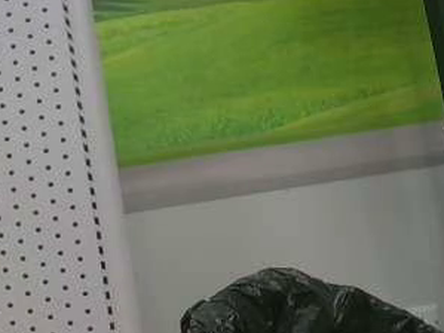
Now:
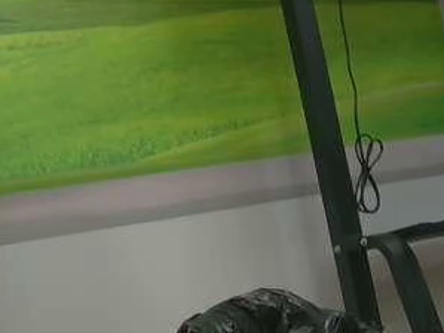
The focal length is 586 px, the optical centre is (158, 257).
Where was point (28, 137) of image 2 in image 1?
[163, 111]
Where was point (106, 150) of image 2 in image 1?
[235, 122]
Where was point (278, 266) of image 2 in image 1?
[408, 236]
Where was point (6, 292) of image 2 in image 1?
[142, 255]
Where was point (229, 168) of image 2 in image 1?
[358, 137]
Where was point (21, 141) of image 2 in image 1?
[156, 115]
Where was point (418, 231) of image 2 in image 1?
out of view
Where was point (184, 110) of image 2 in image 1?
[313, 81]
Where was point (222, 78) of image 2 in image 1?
[352, 46]
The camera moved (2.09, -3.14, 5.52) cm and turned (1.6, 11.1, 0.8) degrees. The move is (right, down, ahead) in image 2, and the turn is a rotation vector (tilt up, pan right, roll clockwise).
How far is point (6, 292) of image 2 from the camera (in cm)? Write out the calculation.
Match in image 1: (142, 255)
Lens distortion: small
Without the rotation = (142, 255) rotated by (-1.6, -11.1, -0.8) degrees = (26, 273)
Parallax in x = 26 - 6 = 20 px
Pixels from centre = 26 - 158 = -132 px
Depth = (focal length × move right - pixels from centre × move ahead) / parallax = (586 × 2.09 - (-132) × 5.52) / 20 = (1224.74 - (-728.64)) / 20 = 1953.38 / 20 = 97.7 cm
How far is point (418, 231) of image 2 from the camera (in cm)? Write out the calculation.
Match in image 1: out of view, so can't triangulate
Estimated depth ≈ 87.5 cm
